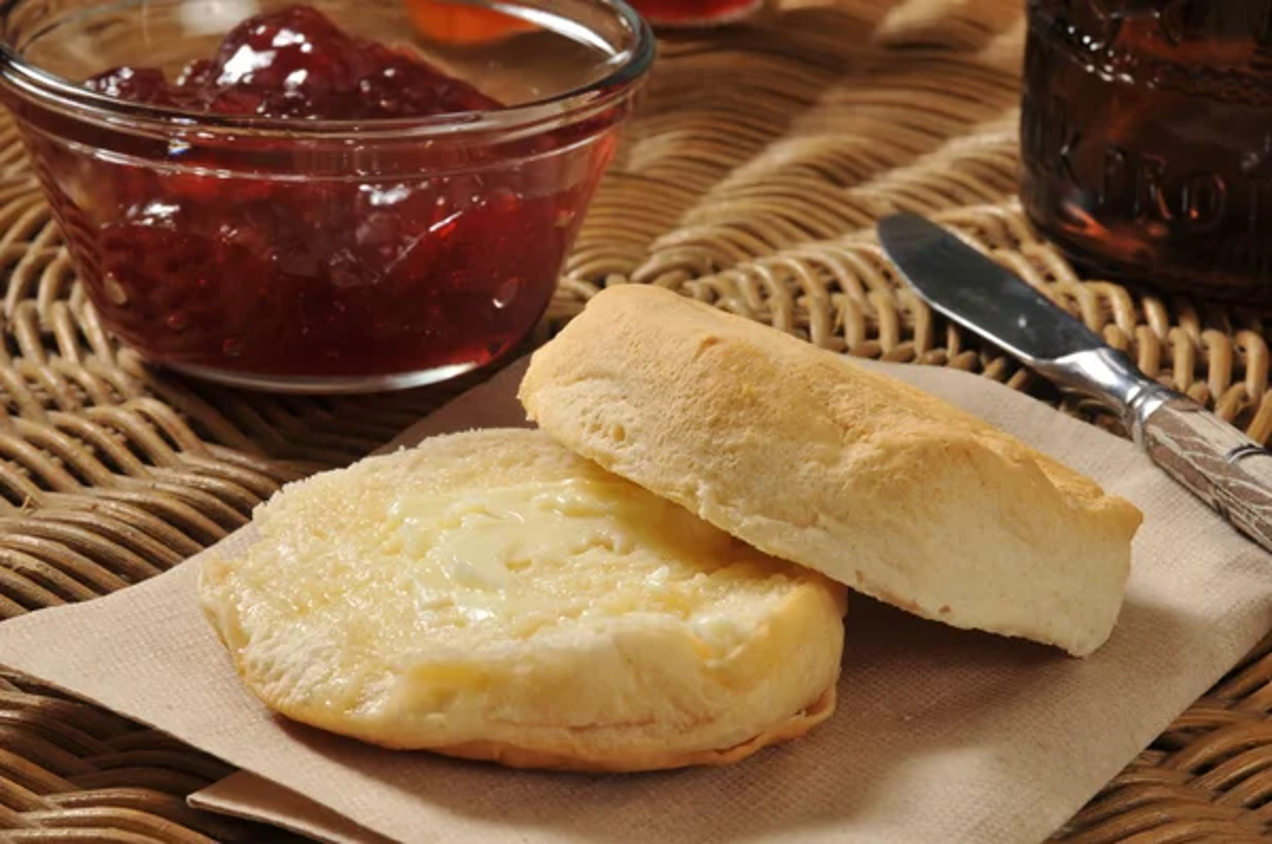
Query: What's the as-the-crow-flies distance from the buttered biscuit at pixel column 524, row 616 to the golden brown crust at pixel column 834, row 467? A rough figure will do.
Result: About 4 cm.
Query: How much does the golden brown crust at pixel column 834, row 467 measure along its longest side? A rough figure will do.
Result: I make the golden brown crust at pixel column 834, row 467 about 7 cm.
Query: So how long's the buttered biscuit at pixel column 524, row 616? A rough figure will do.
Result: It's 7 cm long.
Query: What distance separates the buttered biscuit at pixel column 524, row 616 from the camera? A rough figure will do.
Result: 31 cm or so.
